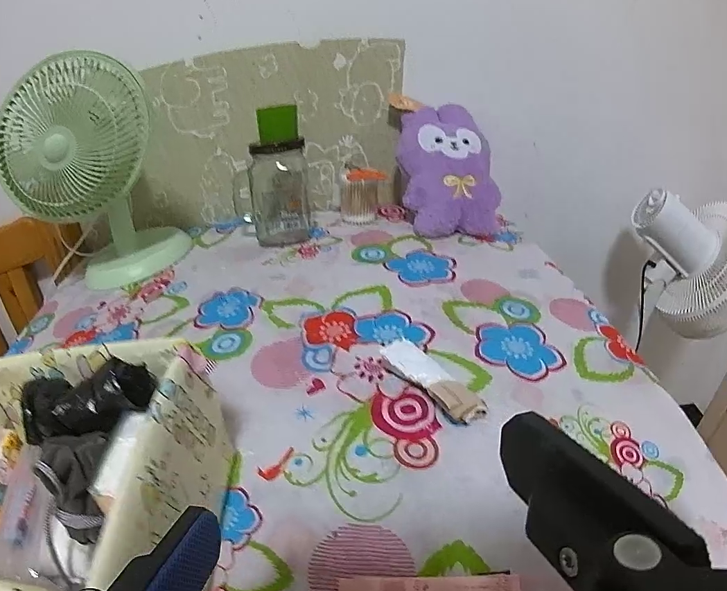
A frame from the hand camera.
Input: What's nearer the camera in this picture, the spot at (268, 484) or the spot at (101, 580)? Return JSON.
Output: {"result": "spot at (101, 580)"}
Input: Judge whether the spot at (544, 306) lies more than 60cm away from the camera. Return JSON.
Output: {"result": false}
Input: Checking: how far is the spot at (506, 568) from my camera right now, in centimeters? Round it. Return JSON.
Output: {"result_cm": 18}
Input: Say the depth of the spot at (274, 375). Use centimeters. Round it. Return JSON.
Output: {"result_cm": 34}
Input: closer to camera: the spot at (260, 189) or the spot at (229, 489)? Return JSON.
Output: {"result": "spot at (229, 489)"}
Input: How much is the distance from the spot at (506, 568) to the spot at (229, 489), in centimeters? Round it. Return JSON.
Output: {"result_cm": 18}
Input: How far is the spot at (274, 375) located from the spot at (101, 580), in centimeters? Round it. Return JSON.
Output: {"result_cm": 24}
Input: How far would I have to move to get from the spot at (260, 189) to the spot at (544, 306) in a straight line, in centimeters? Round it. Return JSON.
Output: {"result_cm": 37}
